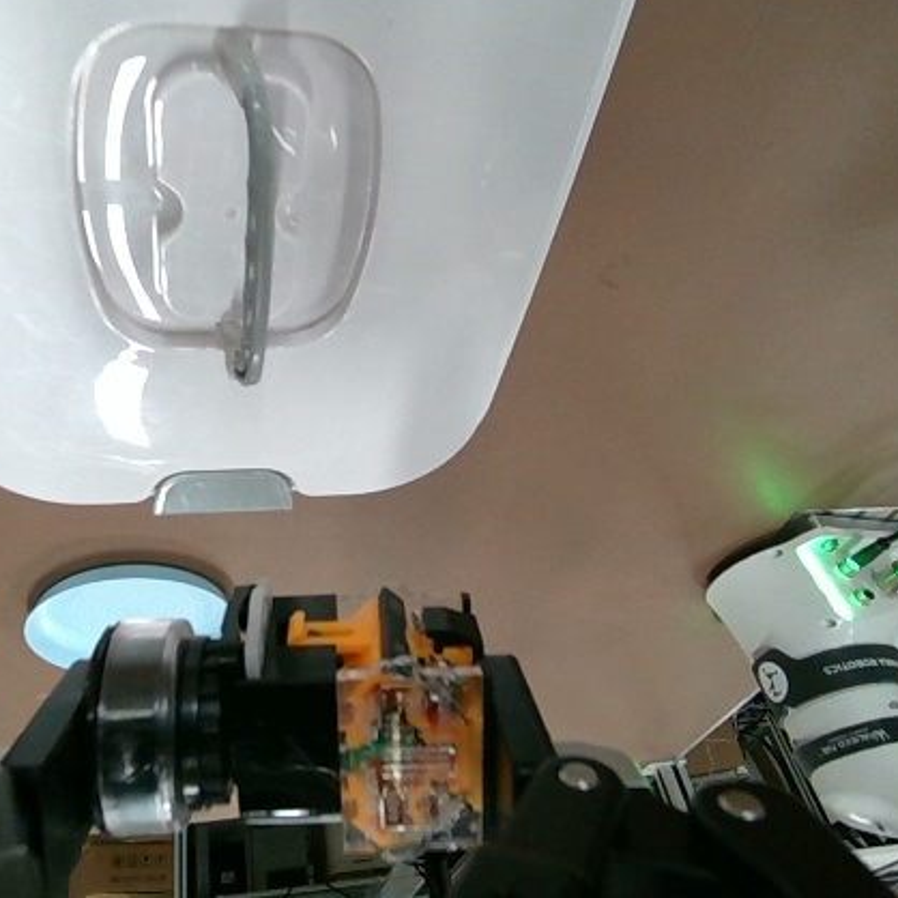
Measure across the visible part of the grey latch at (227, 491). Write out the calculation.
Real span ≈ 6.4 cm
Opposite edges: (152, 494), (292, 489)
Span in the image = √((292 − 152)² + (494 − 489)²) = 140 px
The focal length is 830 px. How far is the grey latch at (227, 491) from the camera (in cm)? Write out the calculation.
Depth = focal length × real span / span in the image = 830 × 6.4 / 140 = 37.9 cm
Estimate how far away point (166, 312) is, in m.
0.308
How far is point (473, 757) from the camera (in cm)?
13.0
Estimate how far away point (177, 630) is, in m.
0.142
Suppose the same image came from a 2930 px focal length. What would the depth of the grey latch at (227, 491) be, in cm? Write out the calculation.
Depth = focal length × real span / span in the image = 2930 × 6.4 / 140 = 133.9 cm
